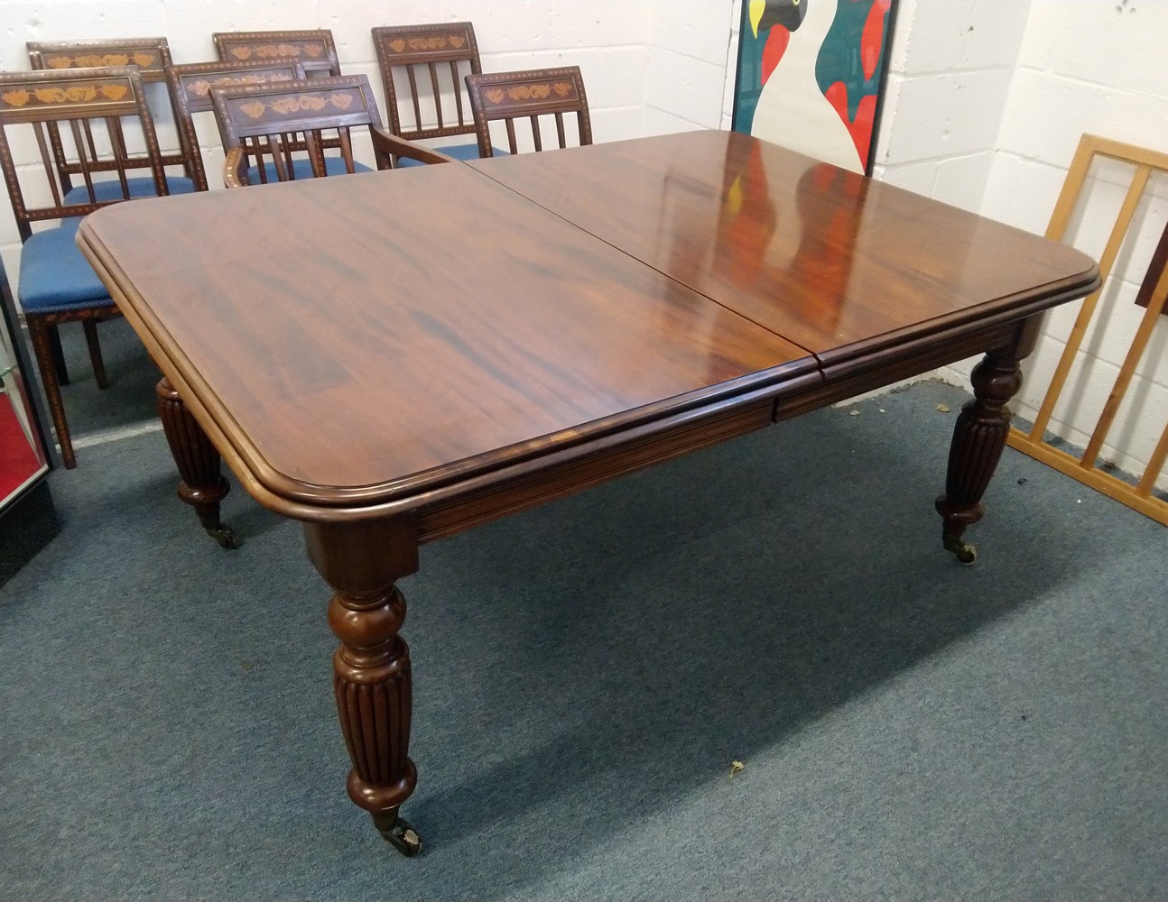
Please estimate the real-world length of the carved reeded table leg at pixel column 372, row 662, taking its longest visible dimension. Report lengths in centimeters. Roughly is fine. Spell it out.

fifty-seven centimetres

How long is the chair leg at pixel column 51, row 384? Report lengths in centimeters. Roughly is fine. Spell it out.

forty centimetres

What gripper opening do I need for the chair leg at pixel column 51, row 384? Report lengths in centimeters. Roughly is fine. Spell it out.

four centimetres

